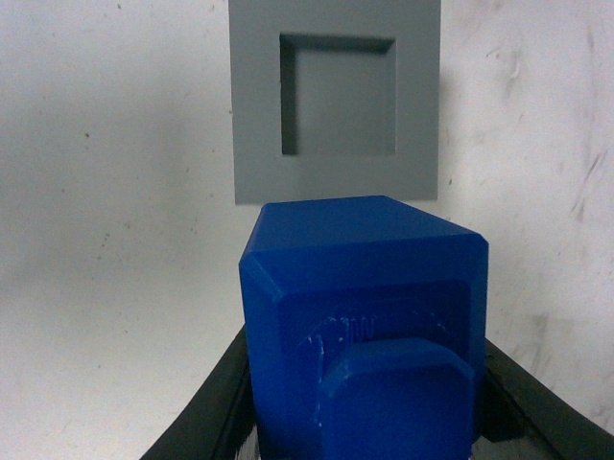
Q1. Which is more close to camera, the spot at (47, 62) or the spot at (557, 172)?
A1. the spot at (47, 62)

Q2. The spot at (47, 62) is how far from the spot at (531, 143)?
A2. about 312 millimetres

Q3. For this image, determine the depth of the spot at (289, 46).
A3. about 165 millimetres

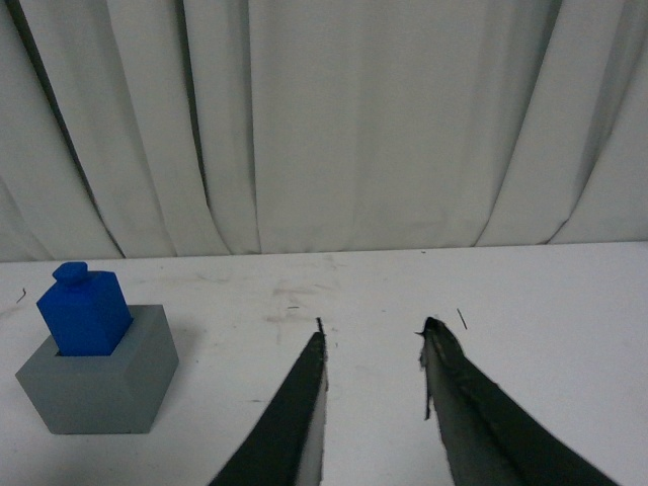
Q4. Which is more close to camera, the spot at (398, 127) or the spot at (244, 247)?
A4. the spot at (398, 127)

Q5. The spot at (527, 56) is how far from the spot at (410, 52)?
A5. about 142 millimetres

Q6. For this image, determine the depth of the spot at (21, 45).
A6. about 440 millimetres

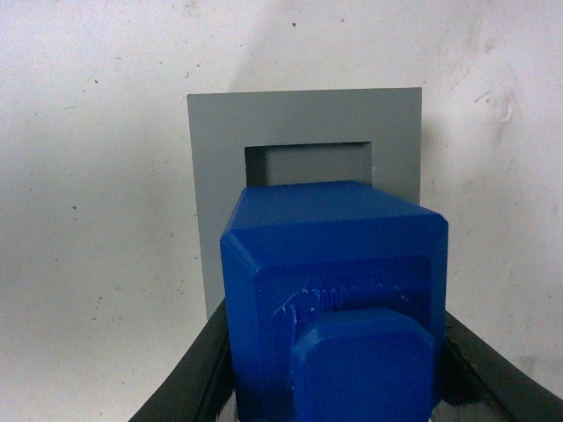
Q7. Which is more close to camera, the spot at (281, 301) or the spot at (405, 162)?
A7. the spot at (281, 301)

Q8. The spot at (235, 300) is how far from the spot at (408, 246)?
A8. about 35 millimetres

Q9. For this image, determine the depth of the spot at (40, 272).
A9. about 218 millimetres

